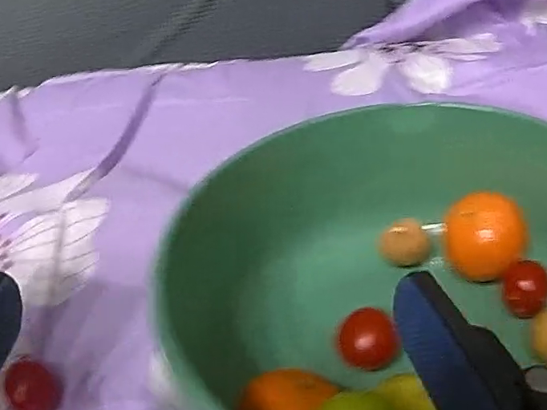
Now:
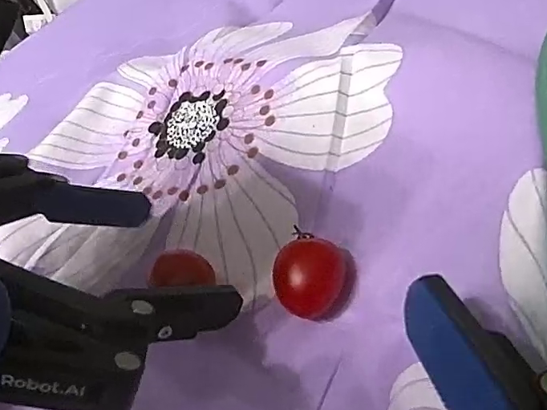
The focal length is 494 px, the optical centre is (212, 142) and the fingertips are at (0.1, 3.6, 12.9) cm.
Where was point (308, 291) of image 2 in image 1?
[30, 399]
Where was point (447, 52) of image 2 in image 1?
[142, 203]
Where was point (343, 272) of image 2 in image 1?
[54, 384]
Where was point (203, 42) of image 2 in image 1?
out of view
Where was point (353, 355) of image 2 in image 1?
out of view
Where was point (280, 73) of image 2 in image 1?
[15, 225]
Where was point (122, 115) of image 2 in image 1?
out of view
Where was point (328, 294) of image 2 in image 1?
[46, 400]
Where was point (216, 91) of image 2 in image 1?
out of view
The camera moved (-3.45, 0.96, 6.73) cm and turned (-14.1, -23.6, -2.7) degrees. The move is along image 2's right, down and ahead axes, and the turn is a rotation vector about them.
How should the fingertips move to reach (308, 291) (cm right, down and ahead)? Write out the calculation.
Same point in image 1: (30, 399)
Lens distortion: too large to triangulate
Estimated depth ≈ 16.7 cm
Right of the camera ≈ 3.4 cm
Down from the camera ≈ 5.3 cm
From the fingertips = (right, down, depth) − fingertips = (3.4, 5.3, 16.7) − (0.1, 3.6, 12.9) = (3.3, 1.7, 3.8) cm
Would closing now pinch that exact spot? no
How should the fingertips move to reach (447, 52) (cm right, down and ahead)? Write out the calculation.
Same point in image 1: (142, 203)
Lens distortion: too large to triangulate
Estimated depth ≈ 22.2 cm
Right of the camera ≈ 11.6 cm
Down from the camera ≈ -4.4 cm
From the fingertips = (right, down, depth) − fingertips = (11.6, -4.4, 22.2) − (0.1, 3.6, 12.9) = (11.5, -8.0, 9.3) cm
Would closing now pinch that exact spot? no
